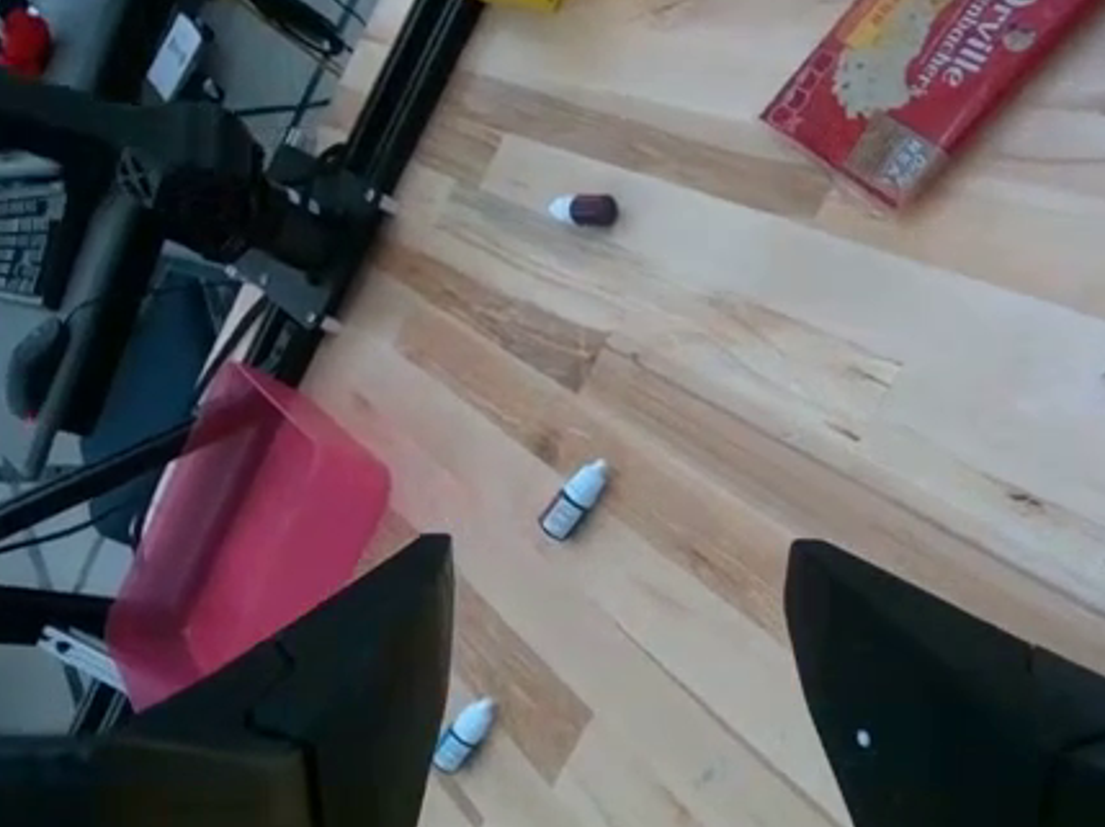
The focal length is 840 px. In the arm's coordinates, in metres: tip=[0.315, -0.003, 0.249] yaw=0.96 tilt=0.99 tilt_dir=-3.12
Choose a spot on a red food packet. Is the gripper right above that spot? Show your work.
Red food packet: pixel (951, 27)
Where the gripper would land: (1090, 690)
Error right in the image: about 0.010 m (measured parallel to the ground, though from here the point appears left of the landing spot)
Error up in the image: about 0.280 m
Image right, in the arm's axes = (cos(yaw), sin(yaw)) = (cos(0.96), sin(0.96)) = (0.574, 0.819)
Image up, in the arm's axes = (-sin(yaw), cos(yaw)) = (-0.819, 0.574)
Move = error right * image right + error up * image up = 0.010 * (0.574, 0.819) + 0.280 * (-0.819, 0.574) = (-0.224, 0.169) m
New position = tip + move = (0.315, -0.003) + (-0.224, 0.169) = (0.091, 0.166) m
Length of the move = sqrt((-0.224)^2 + 0.169^2) = 0.281 m
Lined up (within 0.02 m)? 0.281 >= 0.02, so no
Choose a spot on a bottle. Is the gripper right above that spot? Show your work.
Bottle: pixel (580, 493)
Where the gripper would land: (1090, 690)
Error right in the image: about -0.209 m
Error up in the image: about 0.111 m
Image right, in the arm's axes = (cos(yaw), sin(yaw)) = (cos(0.96), sin(0.96)) = (0.574, 0.819)
Image up, in the arm's axes = (-sin(yaw), cos(yaw)) = (-0.819, 0.574)
Move = error right * image right + error up * image up = -0.209 * (0.574, 0.819) + 0.111 * (-0.819, 0.574) = (-0.211, -0.107) m
New position = tip + move = (0.315, -0.003) + (-0.211, -0.107) = (0.104, -0.110) m
Length of the move = sqrt((-0.211)^2 + (-0.107)^2) = 0.237 m
Lined up (within 0.02 m)? 0.237 >= 0.02, so no
